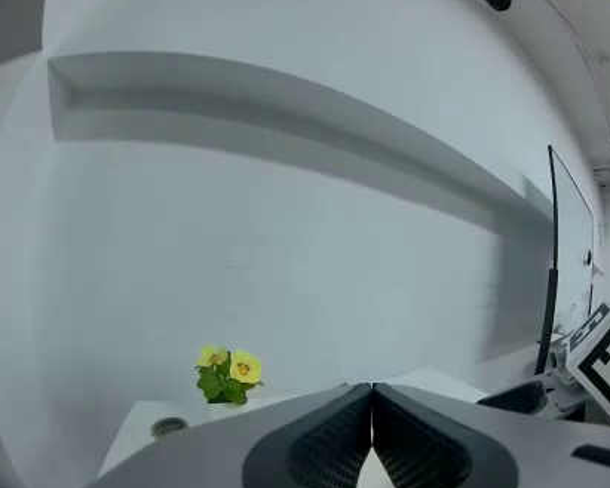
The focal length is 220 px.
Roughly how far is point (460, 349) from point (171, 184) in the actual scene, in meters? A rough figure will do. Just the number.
1.16
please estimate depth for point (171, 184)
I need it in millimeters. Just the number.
550
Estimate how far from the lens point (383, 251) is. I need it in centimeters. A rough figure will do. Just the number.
67
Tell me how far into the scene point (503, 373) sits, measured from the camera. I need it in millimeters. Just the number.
805
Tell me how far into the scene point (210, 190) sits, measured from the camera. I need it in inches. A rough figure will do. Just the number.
22
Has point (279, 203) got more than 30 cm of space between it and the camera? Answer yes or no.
Yes
